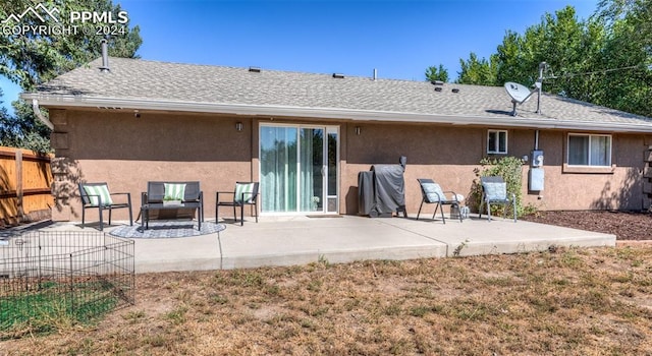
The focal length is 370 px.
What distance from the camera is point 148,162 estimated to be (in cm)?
744

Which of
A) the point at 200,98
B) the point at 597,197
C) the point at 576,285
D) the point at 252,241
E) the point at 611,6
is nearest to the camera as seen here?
the point at 576,285

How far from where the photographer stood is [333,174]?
8406 millimetres

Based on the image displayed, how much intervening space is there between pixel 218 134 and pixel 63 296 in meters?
4.72

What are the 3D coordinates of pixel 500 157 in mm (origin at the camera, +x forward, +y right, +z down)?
(9312, 4402, -526)

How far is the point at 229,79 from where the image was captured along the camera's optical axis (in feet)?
31.4

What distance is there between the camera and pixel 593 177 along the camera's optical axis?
998cm

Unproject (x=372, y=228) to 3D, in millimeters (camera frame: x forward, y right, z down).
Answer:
(6609, 829, 902)

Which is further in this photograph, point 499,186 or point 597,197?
point 597,197

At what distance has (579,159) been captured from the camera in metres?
9.99

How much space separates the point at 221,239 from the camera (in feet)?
18.0

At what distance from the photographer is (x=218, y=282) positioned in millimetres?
3998

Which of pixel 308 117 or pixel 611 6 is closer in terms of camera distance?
pixel 308 117

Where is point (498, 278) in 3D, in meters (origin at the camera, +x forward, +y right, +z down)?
(4.31, 2.01, 1.17)

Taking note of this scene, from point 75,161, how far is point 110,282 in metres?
4.30

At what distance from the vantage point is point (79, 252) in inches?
184

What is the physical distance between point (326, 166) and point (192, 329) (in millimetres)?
5750

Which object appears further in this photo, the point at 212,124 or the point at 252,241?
the point at 212,124

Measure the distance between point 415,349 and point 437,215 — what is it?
6.37 m

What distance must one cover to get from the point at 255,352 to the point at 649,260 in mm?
5632

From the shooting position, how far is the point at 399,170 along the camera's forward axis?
8.17 meters

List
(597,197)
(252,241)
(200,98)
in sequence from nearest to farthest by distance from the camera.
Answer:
(252,241) → (200,98) → (597,197)

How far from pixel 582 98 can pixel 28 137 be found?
1046 inches
